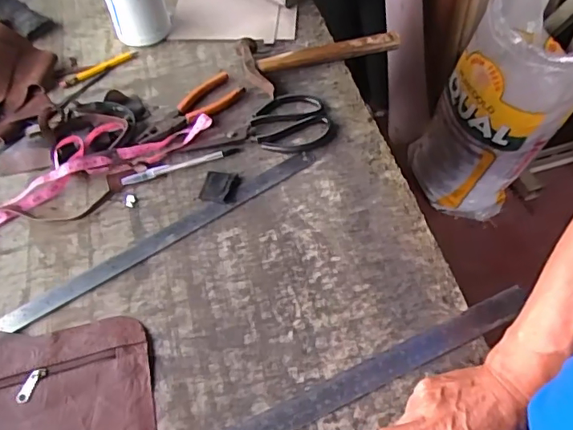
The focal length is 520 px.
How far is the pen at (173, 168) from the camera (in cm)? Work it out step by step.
Edges: (121, 184), (237, 148)
True span across the line of sight ≈ 15.4 cm
Apparent span = sqrt((237 - 121)^2 + (184 - 148)^2) = 121 px
Depth = focal length * true span / apparent span = 520 * 15.4 / 121 = 66.2 cm
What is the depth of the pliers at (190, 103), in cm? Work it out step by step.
Edges: (136, 140), (229, 78)
True span across the line of sight ≈ 15.4 cm
Apparent span = sqrt((229 - 136)^2 + (140 - 78)^2) = 112 px
Depth = focal length * true span / apparent span = 520 * 15.4 / 112 = 71.5 cm
